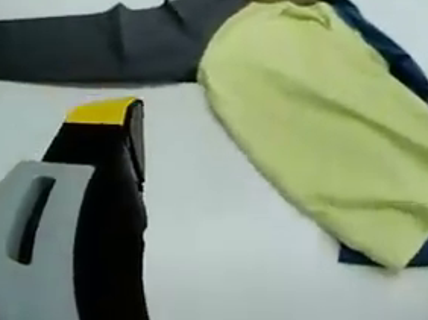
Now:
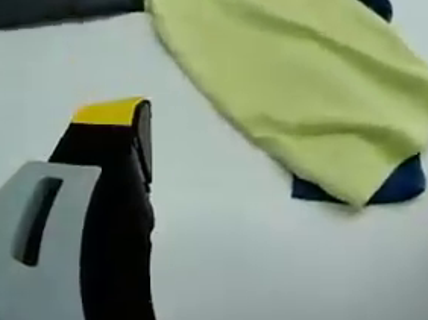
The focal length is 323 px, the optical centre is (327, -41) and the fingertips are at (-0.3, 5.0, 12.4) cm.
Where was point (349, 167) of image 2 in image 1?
[390, 237]
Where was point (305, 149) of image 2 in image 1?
[352, 221]
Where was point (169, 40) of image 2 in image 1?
[222, 113]
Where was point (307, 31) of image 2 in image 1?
[353, 110]
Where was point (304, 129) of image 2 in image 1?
[352, 204]
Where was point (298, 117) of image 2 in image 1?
[347, 194]
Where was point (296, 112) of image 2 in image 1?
[345, 189]
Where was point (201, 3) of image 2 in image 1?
[251, 77]
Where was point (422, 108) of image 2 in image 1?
out of view
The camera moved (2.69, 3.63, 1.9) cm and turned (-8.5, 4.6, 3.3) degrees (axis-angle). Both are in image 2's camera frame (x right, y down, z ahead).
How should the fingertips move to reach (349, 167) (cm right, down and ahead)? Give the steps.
In image 1: (390, 237)
Lens distortion: too large to triangulate
Estimated depth ≈ 17.5 cm
Right of the camera ≈ 1.4 cm
Down from the camera ≈ 13.3 cm
Offset = (right, down, depth) - fingertips = (1.4, 13.3, 17.5) - (-0.3, 5.0, 12.4) = (1.7, 8.3, 5.1) cm
Between the fingers? no
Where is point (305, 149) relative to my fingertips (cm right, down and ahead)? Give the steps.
In image 1: (352, 221)
Lens distortion: too large to triangulate
Estimated depth ≈ 18.2 cm
Right of the camera ≈ -1.4 cm
Down from the camera ≈ 12.2 cm
Offset = (right, down, depth) - fingertips = (-1.4, 12.2, 18.2) - (-0.3, 5.0, 12.4) = (-1.1, 7.2, 5.8) cm
Between the fingers? no
